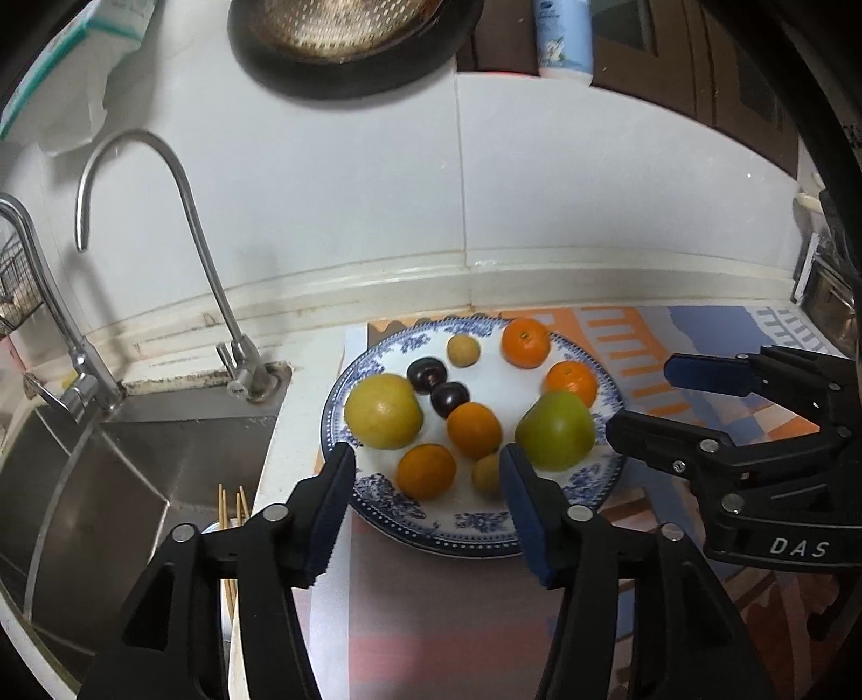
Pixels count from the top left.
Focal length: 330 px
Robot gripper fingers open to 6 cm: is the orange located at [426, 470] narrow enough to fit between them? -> Yes.
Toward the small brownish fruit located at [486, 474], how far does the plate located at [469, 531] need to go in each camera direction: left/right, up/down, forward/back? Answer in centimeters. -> 1.1 right; 2.7 up; 1.8 forward
